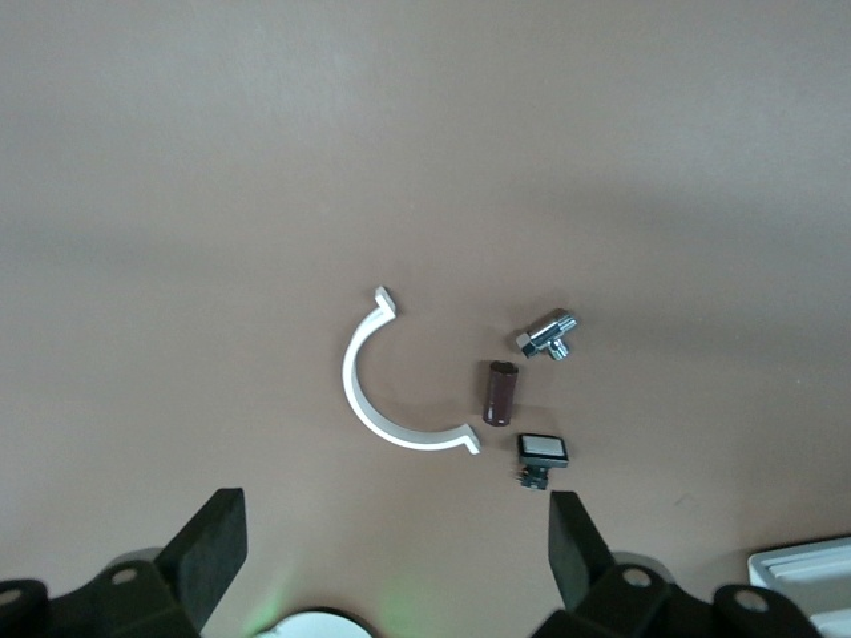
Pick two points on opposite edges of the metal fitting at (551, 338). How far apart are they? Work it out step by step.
Actual span ≈ 5.7 cm
Edges: (528, 357), (575, 320)
Apparent span = √((575 − 528)² + (357 − 320)²) = 60 px
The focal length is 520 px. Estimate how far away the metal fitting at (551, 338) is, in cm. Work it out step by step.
Distance from the camera = focal length × actual span ÷ apparent span = 520 × 5.7 ÷ 60 = 49.4 cm
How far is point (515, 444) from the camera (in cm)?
56.0
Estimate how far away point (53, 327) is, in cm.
53.6
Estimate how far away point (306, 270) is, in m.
0.501
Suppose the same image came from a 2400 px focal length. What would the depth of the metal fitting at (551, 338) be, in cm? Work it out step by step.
Distance from the camera = focal length × actual span ÷ apparent span = 2400 × 5.7 ÷ 60 = 228.0 cm
